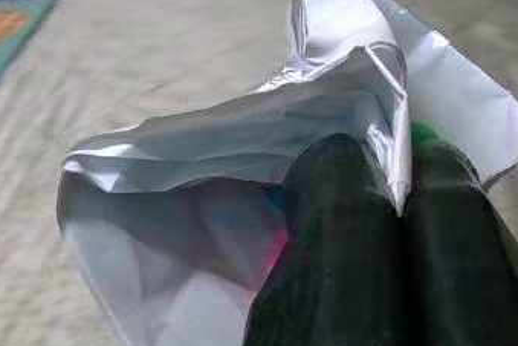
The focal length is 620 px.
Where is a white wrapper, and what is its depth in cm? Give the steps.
Position in the image: (170, 221)
Edges: (110, 319), (441, 35)
Size in the image = √((441 − 110)² + (319 − 35)²) = 436 px
Actual size ≈ 8.0 cm
Distance = focal length × actual size / size in the image = 620 × 8.0 / 436 = 11.4 cm
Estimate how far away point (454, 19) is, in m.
0.808
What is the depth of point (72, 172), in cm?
9.6
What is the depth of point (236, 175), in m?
0.103
